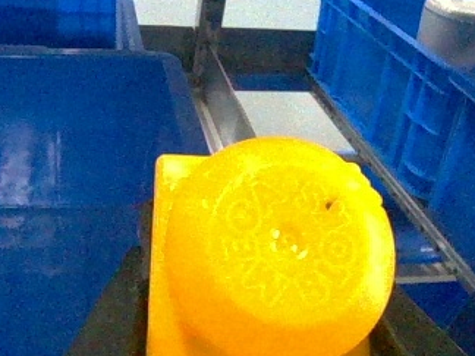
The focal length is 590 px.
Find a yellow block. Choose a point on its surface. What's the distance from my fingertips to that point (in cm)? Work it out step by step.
Where the fingertips would meet: pixel (237, 271), depth ≈ 10.0 cm
Yellow block: pixel (271, 262), depth ≈ 6.9 cm
Forward = object depth - fingertip depth = 6.9 - 10.0 = -3.1 cm
Right of the fingertips ≈ 0.1 cm
Down from the fingertips ≈ -0.8 cm
Distance = sqrt(forward^2 + right^2 + down^2) = sqrt((-3.1)^2 + 0.1^2 + (-0.8)^2) = 3.2 cm
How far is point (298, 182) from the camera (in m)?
0.072
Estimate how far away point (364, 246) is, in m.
0.071
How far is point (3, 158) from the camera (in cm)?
57.1
